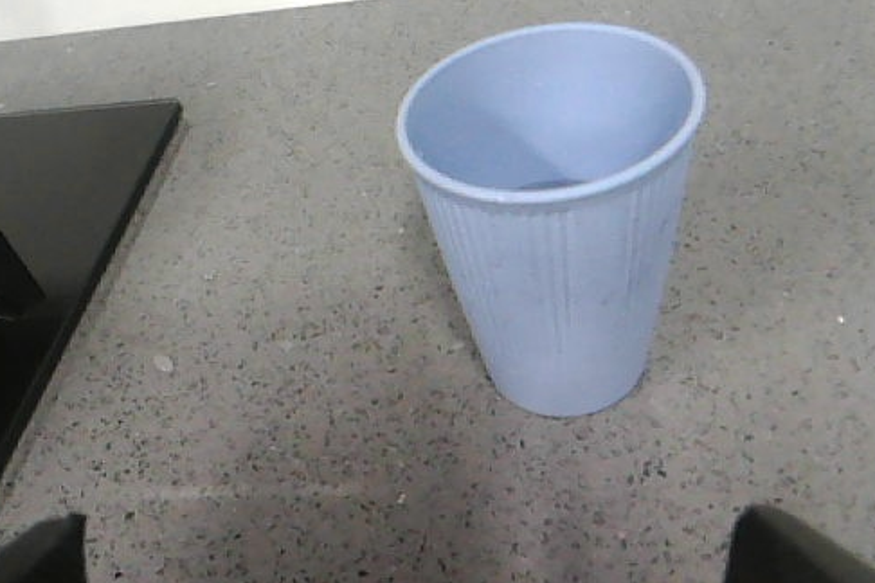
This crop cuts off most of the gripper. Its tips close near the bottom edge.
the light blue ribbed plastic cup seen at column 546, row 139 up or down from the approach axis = up
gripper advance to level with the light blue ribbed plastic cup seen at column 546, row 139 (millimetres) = 187
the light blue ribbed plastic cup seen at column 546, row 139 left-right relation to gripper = right
